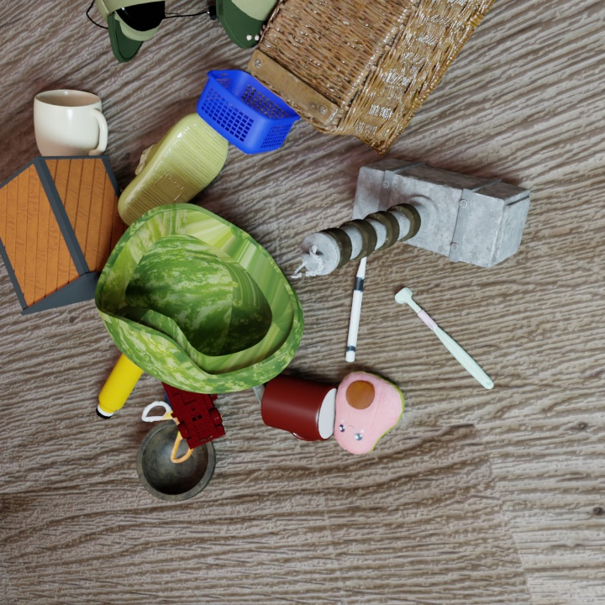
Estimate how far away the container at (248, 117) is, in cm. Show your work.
Edges: (207, 73), (286, 136)
Actual span across the view ≈ 12.8 cm
Span in pixels = √((286 − 207)² + (136 − 73)²) = 101 px
Focal length ≈ 770 px
Distance from the camera = focal length × actual span ÷ span in pixels = 770 × 12.8 ÷ 101 = 97.6 cm
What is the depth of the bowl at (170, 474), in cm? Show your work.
Edges: (172, 421), (172, 501)
Actual span across the view ≈ 12.0 cm
Span in pixels = 501 − 421 = 80 px
Distance from the camera = focal length × actual span ÷ span in pixels = 770 × 12.0 ÷ 80 = 115.5 cm
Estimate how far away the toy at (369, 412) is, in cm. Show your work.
Edges: (364, 371), (364, 454)
Actual span across the view ≈ 10.5 cm
Span in pixels = 454 − 371 = 83 px
Distance from the camera = focal length × actual span ÷ span in pixels = 770 × 10.5 ÷ 83 = 97.4 cm
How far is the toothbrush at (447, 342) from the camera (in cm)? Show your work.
Edges: (398, 291), (494, 386)
Actual span across the view ≈ 16.2 cm
Span in pixels = √((494 − 398)² + (386 − 291)²) = 135 px
Distance from the camera = focal length × actual span ÷ span in pixels = 770 × 16.2 ÷ 135 = 92.4 cm
